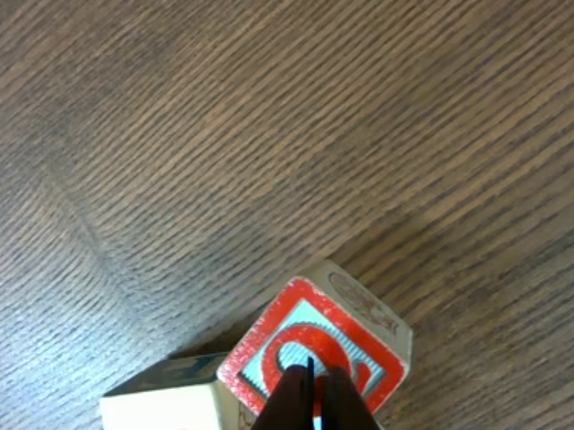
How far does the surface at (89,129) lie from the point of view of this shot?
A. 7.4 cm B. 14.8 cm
B
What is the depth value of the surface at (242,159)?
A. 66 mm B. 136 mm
B
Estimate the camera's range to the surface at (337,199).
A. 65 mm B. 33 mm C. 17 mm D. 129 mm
D
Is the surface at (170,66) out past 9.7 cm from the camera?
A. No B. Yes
B
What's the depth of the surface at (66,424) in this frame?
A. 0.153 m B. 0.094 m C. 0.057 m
A
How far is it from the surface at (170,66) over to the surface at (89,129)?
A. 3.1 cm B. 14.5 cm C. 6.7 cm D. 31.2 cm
A
